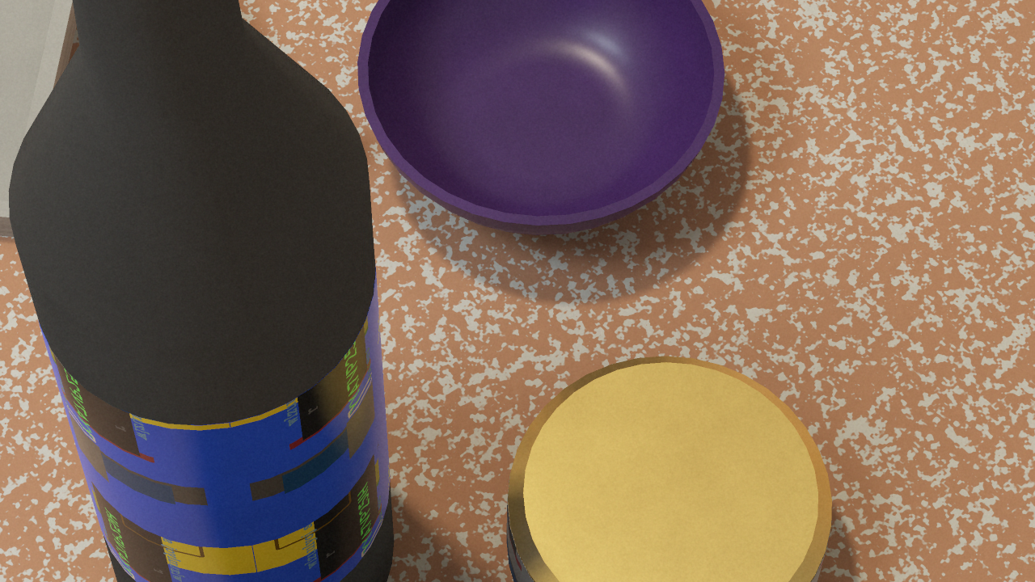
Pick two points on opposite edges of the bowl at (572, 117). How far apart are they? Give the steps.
Physical size: about 9.9 cm
Endpoints: (366, 117), (716, 117)
Size in pixels = 716 - 366 = 350 px
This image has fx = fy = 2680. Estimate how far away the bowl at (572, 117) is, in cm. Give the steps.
Distance = focal length * physical size / size in pixels = 2680 * 9.9 / 350 = 75.8 cm
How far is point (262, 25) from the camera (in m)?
0.81
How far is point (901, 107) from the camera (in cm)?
79.9
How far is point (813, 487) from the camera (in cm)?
70.0
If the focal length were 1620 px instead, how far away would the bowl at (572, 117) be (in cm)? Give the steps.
Distance = focal length * physical size / size in pixels = 1620 * 9.9 / 350 = 45.8 cm
